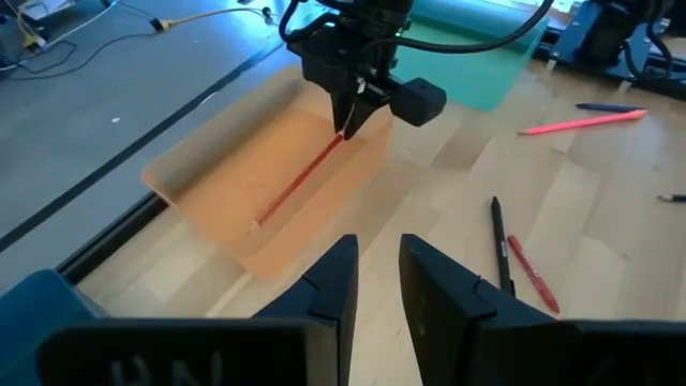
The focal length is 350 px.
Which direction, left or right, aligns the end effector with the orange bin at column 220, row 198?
Left, judging by the image.

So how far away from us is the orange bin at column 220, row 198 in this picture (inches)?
About 17.3 inches.

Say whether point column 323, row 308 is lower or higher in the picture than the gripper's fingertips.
In the picture, point column 323, row 308 appears lower than the gripper's fingertips.

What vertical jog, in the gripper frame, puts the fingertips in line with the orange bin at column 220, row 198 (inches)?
Shift 3.8 inches down.

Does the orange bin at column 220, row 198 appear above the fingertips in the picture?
Yes.

